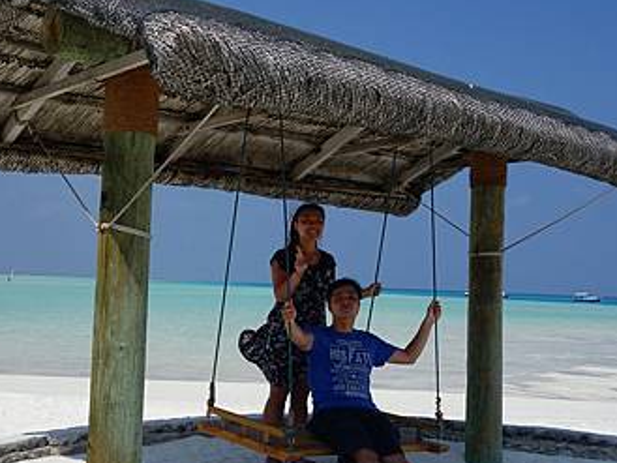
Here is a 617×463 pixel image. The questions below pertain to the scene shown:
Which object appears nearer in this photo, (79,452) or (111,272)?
(111,272)

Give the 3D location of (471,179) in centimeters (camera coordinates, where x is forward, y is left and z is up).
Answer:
(533, -106, 34)

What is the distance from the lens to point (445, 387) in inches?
512

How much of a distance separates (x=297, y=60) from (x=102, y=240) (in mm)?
1186

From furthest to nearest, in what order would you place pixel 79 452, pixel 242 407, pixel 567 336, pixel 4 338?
pixel 567 336 → pixel 4 338 → pixel 242 407 → pixel 79 452

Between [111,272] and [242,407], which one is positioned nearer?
[111,272]

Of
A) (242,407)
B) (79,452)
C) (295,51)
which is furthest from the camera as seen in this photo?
(242,407)

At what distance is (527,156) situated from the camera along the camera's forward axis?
4.37 metres

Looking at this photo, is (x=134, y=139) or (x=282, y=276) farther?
(x=282, y=276)

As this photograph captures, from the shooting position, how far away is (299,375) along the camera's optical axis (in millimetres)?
4822

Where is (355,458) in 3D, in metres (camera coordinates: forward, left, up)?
(3.90, -0.23, -1.11)

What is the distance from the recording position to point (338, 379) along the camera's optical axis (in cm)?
421

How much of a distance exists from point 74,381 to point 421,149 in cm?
748

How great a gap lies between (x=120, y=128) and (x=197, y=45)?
0.93m

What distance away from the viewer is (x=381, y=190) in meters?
6.73

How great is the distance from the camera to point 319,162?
5.95 meters

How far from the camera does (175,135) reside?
5.46 m

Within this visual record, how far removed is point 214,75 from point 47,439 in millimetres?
3055

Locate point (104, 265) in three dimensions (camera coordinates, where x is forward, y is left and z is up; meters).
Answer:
(3.49, 0.90, -0.15)

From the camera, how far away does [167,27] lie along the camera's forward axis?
274 cm

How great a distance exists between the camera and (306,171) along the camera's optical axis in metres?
6.09

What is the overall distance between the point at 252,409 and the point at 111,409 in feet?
17.9

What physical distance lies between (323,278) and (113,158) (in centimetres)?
165
